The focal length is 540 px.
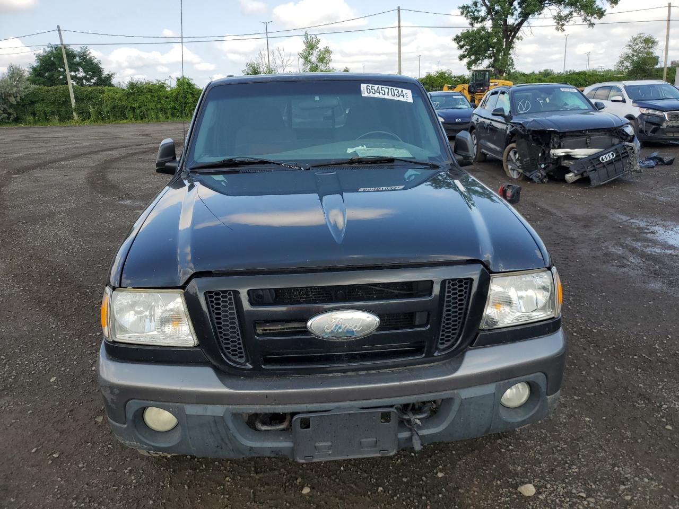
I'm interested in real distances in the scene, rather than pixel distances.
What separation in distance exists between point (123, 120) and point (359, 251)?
41285mm

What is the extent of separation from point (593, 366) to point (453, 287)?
1865mm

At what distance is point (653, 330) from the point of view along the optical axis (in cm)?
379

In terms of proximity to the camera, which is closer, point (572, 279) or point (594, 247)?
point (572, 279)

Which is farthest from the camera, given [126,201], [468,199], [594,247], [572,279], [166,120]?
[166,120]

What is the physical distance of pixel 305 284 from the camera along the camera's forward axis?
1.88 metres

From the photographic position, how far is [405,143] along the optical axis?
3279mm

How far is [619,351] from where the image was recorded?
11.6 feet

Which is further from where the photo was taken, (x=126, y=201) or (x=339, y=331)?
(x=126, y=201)

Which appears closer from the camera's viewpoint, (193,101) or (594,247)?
(594,247)

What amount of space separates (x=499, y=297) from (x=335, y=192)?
2.93ft

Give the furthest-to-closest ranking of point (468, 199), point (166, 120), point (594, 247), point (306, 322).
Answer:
point (166, 120), point (594, 247), point (468, 199), point (306, 322)

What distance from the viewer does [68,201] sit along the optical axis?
29.3 feet

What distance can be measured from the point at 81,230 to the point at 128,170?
19.2ft

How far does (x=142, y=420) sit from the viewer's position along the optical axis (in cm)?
201

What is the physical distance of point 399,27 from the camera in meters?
41.0

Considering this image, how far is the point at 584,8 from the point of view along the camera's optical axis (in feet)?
132

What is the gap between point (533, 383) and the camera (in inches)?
81.0

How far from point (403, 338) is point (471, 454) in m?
0.96

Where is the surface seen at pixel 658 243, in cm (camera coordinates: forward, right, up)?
(586, 348, 12)

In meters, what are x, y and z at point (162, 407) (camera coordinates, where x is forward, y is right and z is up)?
(1.94, -0.64, -0.56)

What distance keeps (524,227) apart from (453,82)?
139ft

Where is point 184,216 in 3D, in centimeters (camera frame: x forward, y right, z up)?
(233, -67, 16)
